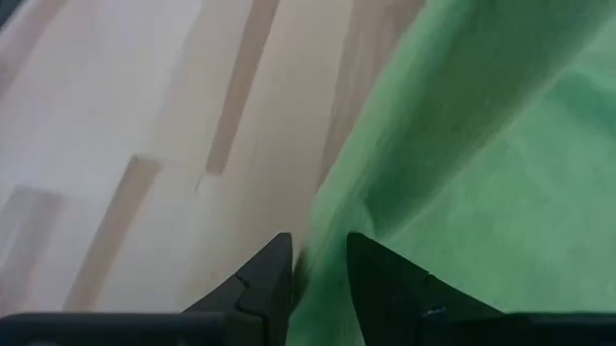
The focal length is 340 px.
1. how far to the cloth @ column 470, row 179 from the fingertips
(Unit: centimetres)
9.4 centimetres
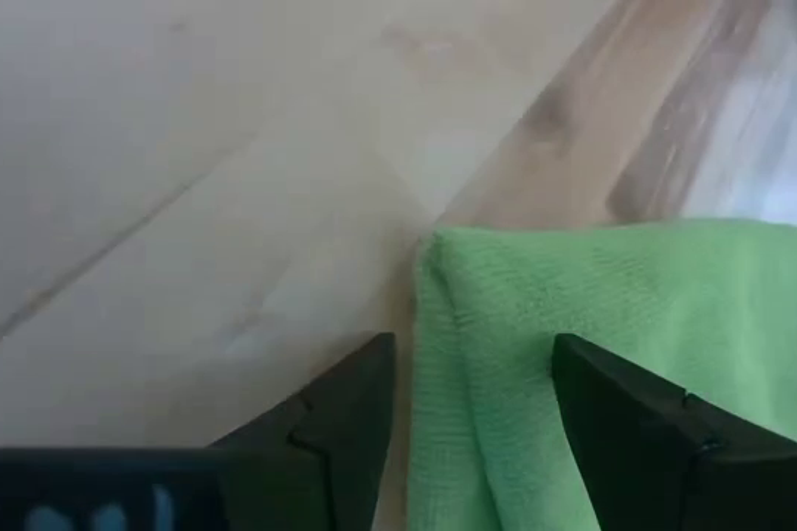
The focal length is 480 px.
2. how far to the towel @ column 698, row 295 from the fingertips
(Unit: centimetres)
9.1 centimetres
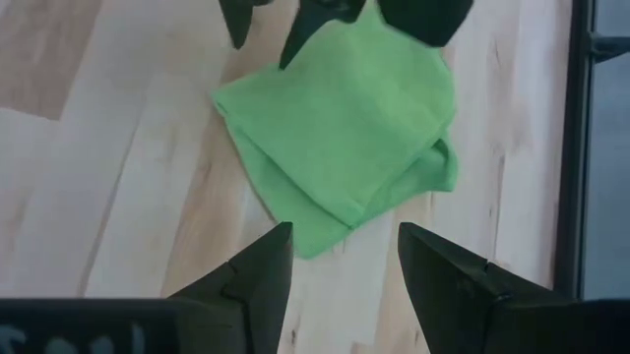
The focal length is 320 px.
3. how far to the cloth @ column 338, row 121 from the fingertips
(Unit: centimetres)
17.7 centimetres
